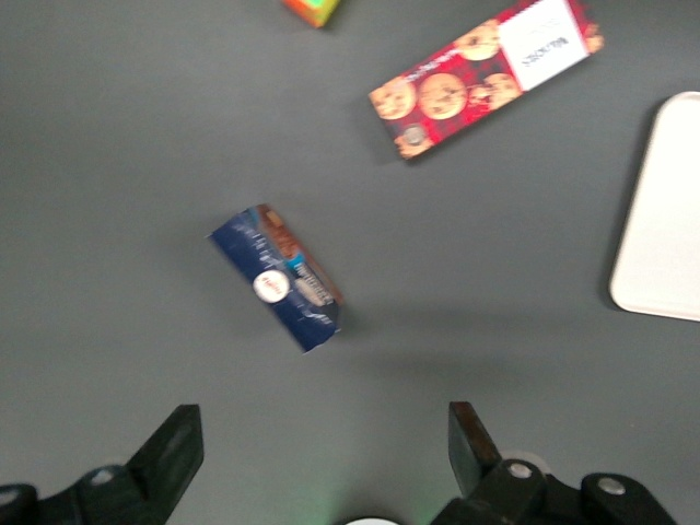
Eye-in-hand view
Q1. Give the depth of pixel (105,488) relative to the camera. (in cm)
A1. about 10.0 cm

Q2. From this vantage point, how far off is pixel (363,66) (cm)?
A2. about 45.6 cm

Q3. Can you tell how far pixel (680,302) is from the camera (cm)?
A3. about 48.9 cm

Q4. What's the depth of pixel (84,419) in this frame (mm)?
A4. about 598 mm

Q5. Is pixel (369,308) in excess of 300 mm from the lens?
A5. yes

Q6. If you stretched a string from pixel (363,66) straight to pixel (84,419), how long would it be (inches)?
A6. about 23.7 in

